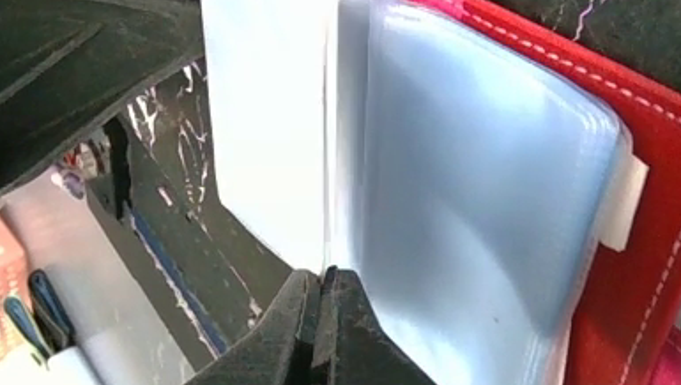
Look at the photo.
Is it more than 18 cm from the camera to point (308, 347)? nope
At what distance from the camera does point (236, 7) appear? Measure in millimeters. 199 mm
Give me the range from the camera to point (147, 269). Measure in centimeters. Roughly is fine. 42 cm
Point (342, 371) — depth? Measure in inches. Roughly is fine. 4 in
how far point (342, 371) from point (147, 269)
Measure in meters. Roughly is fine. 0.34 m
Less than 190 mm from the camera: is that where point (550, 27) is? yep
